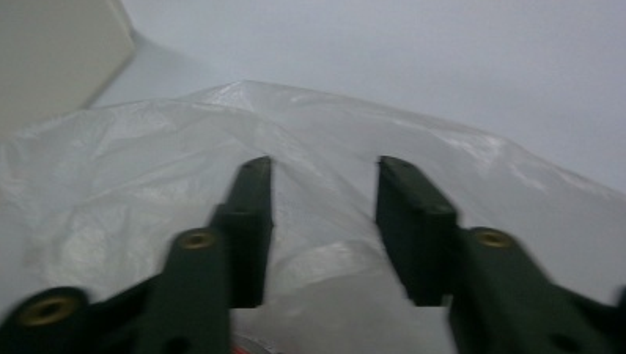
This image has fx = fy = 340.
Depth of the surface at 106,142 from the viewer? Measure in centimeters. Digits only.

17.5

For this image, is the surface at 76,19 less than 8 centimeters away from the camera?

No

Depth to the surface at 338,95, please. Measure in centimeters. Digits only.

18.8

